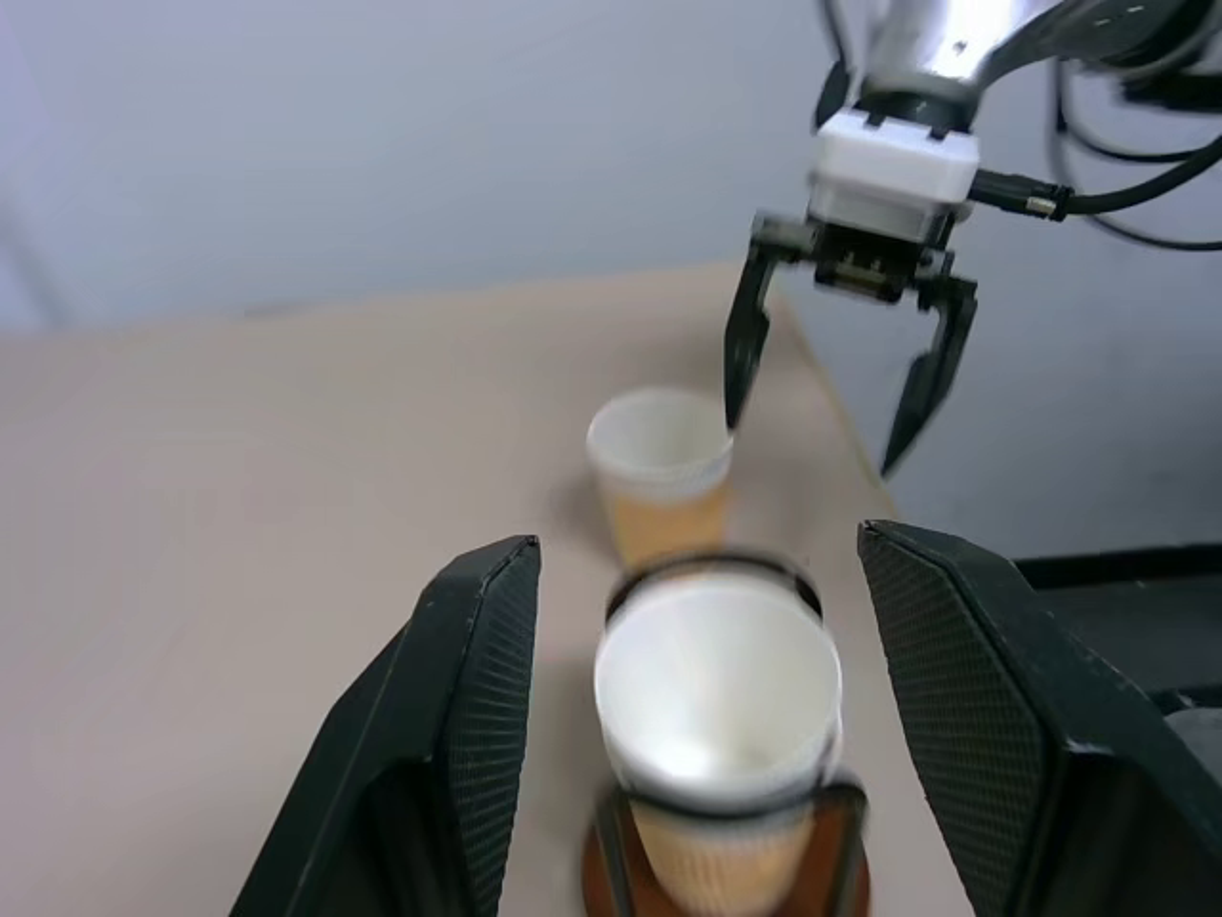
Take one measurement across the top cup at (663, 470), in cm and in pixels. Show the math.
Real size ~ 6.2 cm
Endpoints: (601, 485), (729, 455)
Size in pixels = sqrt((729 - 601)**2 + (485 - 455)**2) = 131 px
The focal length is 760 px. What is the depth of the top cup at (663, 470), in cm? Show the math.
Distance = focal length * real size / size in pixels = 760 * 6.2 / 131 = 36.0 cm
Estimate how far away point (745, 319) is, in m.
0.321
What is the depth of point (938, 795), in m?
0.080
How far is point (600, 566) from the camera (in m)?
0.382
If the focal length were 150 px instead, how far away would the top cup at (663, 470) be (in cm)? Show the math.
Distance = focal length * real size / size in pixels = 150 * 6.2 / 131 = 7.1 cm
